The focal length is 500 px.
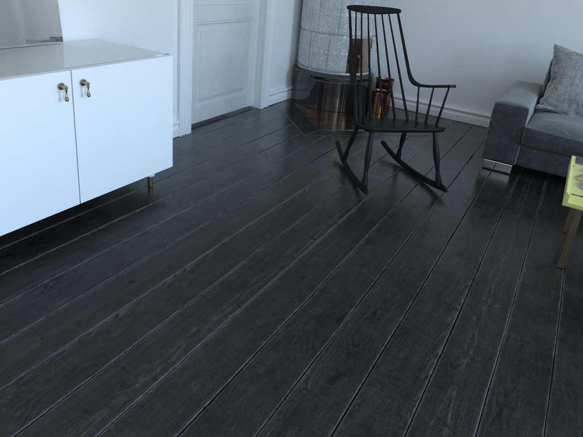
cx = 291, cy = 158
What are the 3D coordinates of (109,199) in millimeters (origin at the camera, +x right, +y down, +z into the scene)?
(-942, 211, 2596)

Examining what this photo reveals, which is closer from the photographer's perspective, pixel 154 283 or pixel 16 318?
pixel 16 318

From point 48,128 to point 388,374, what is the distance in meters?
1.59

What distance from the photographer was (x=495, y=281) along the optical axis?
2196 mm

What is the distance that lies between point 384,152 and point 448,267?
58.7 inches

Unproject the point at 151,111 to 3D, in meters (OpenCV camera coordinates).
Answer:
(-0.70, -0.24, 2.51)

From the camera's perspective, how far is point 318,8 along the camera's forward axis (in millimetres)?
4326

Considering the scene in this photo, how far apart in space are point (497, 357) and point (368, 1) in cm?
324

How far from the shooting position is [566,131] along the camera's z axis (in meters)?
3.23

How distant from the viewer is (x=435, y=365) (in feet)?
5.56

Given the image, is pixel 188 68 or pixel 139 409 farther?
pixel 188 68

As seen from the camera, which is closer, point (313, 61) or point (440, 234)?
point (440, 234)

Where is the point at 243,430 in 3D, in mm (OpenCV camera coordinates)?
(-134, 755, 1392)

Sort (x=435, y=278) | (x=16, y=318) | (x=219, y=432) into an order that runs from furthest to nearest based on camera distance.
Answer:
(x=435, y=278) → (x=16, y=318) → (x=219, y=432)

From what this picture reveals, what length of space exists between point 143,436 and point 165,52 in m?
2.45

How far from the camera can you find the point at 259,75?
4.35 meters

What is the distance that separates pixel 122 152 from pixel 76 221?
1.26 ft

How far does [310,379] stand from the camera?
1584 millimetres

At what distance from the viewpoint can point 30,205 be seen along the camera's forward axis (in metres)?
2.05

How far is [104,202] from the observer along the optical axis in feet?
8.41

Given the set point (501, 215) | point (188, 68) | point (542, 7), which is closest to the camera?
point (501, 215)

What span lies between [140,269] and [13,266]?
0.49m

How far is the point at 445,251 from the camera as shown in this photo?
2.40 metres
